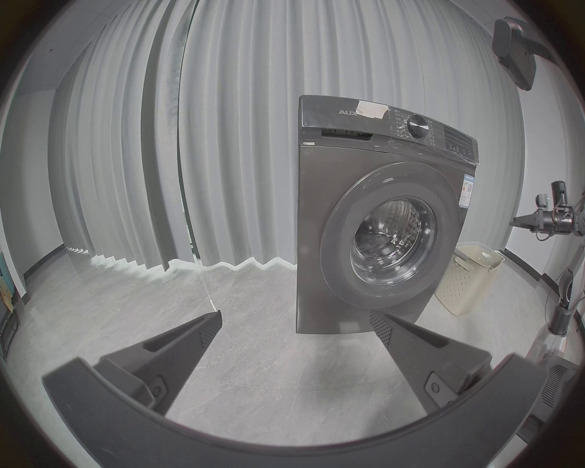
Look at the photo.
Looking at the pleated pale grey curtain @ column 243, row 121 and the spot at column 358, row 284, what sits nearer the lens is the spot at column 358, row 284.
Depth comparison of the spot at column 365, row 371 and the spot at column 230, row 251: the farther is the spot at column 230, row 251.
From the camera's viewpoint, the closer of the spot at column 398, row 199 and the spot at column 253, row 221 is the spot at column 398, row 199.
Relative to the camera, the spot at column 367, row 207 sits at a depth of 39 cm.
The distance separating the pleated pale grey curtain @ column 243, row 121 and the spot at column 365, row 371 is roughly 130 cm.
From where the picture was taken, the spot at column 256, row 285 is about 94 cm away.
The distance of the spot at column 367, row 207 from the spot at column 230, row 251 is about 92 cm.
